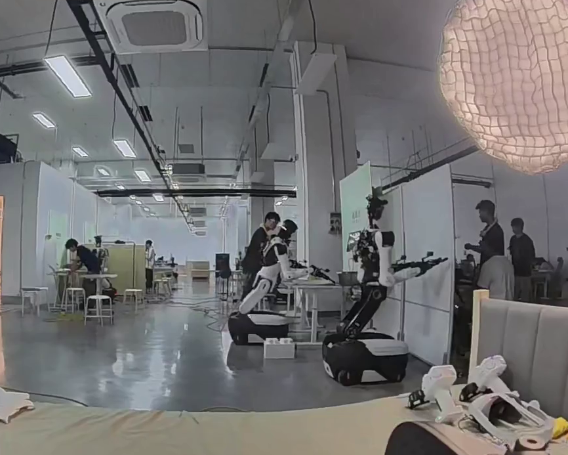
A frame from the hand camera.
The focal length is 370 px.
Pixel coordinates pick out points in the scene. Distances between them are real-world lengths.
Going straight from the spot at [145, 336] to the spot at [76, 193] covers 4.15 metres.
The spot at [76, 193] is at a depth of 6.88 metres.
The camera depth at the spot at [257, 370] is 3.21 metres.
